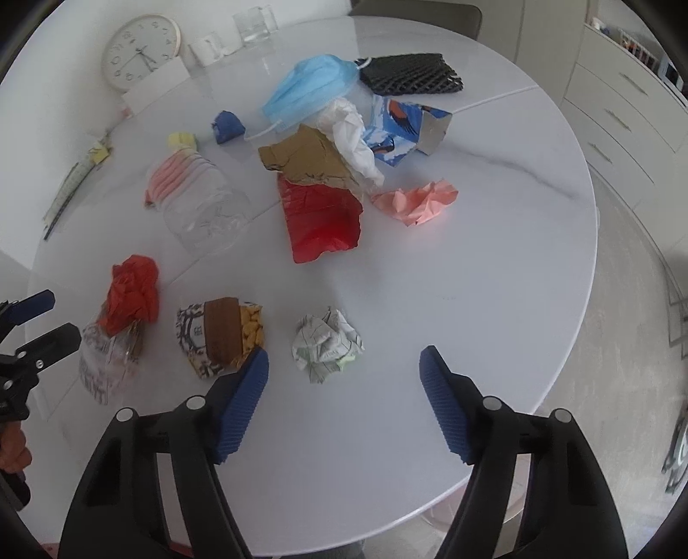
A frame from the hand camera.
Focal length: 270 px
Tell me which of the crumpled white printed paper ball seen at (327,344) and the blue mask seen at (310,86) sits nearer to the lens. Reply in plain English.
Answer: The crumpled white printed paper ball, by the look of it.
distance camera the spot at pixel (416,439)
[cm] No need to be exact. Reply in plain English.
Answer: Around 13 cm.
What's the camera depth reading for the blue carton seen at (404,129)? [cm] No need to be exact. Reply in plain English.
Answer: Close to 18 cm.
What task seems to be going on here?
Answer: Grippers seem to be clearing scattered rubbish off a table.
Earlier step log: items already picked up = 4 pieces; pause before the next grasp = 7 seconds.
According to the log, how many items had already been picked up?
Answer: 4 pieces
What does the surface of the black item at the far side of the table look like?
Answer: It has a woven, net-like texture.
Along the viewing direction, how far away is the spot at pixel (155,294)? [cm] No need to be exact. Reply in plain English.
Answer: Around 18 cm.
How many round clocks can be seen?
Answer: There is one round clock.
